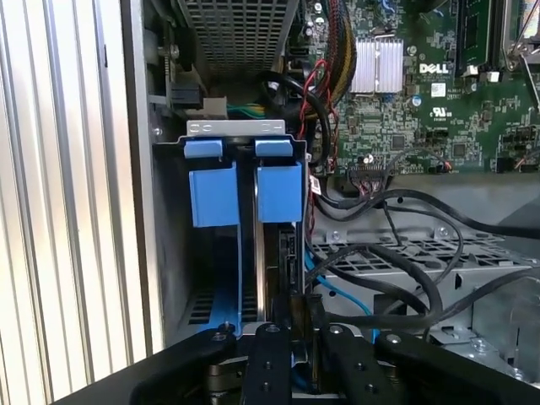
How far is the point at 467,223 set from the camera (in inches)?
11.84

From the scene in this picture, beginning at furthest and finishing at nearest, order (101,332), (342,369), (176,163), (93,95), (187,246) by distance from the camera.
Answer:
(101,332)
(93,95)
(187,246)
(176,163)
(342,369)

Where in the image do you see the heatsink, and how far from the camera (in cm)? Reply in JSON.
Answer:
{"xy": [377, 65], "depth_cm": 28.0}

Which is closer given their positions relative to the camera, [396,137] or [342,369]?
[342,369]

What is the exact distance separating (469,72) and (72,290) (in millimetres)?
399

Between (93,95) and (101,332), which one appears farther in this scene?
(101,332)

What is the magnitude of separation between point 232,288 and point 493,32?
30.4 centimetres

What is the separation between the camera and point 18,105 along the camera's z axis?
0.927 feet

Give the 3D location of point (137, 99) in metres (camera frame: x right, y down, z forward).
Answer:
(-0.054, -0.044, 0.135)

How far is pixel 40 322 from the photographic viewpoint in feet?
1.005

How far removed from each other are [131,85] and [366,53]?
213 mm

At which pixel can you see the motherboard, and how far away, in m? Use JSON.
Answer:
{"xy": [421, 126], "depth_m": 0.296}

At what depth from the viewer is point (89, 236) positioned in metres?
0.303

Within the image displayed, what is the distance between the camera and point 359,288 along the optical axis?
0.221 metres

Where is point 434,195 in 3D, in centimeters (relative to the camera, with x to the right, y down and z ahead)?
(15.7, -1.1, 31.8)

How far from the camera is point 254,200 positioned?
0.531 feet

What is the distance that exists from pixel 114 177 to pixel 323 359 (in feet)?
0.864

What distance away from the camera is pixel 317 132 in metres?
0.260

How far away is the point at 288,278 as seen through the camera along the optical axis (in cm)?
16.7
